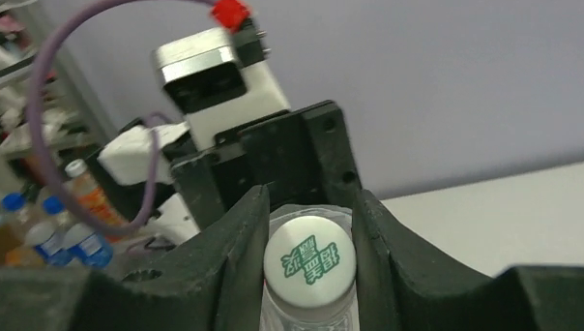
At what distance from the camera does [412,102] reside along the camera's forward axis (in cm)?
73.5

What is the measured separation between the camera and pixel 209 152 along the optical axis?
0.242m

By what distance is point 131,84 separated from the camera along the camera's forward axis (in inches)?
27.89

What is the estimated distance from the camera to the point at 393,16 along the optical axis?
0.633 m

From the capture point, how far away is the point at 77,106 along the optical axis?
27.86 inches

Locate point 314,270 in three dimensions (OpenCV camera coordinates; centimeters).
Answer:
(0.7, 3.2, 13.2)

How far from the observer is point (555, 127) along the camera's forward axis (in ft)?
2.563

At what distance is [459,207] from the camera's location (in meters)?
0.819

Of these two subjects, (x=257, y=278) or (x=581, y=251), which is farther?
(x=581, y=251)

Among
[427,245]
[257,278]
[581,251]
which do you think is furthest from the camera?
[581,251]

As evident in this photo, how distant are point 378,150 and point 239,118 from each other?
0.591 m

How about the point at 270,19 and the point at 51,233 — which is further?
the point at 51,233

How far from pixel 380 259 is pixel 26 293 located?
6.7cm

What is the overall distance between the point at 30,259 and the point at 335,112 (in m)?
1.128

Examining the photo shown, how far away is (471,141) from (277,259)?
75.7 centimetres

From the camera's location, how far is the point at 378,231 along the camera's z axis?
4.01 inches

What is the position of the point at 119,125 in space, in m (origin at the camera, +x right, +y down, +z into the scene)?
(-0.304, -0.072, 0.759)

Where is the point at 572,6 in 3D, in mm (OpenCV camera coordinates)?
(449, -254, 626)

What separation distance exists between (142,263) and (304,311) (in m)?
0.833

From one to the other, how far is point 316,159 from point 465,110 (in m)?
0.604

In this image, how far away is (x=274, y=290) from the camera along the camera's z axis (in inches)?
5.23

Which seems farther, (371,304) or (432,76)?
(432,76)

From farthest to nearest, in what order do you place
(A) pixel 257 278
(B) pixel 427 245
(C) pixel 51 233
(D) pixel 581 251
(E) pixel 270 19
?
(C) pixel 51 233, (D) pixel 581 251, (E) pixel 270 19, (A) pixel 257 278, (B) pixel 427 245
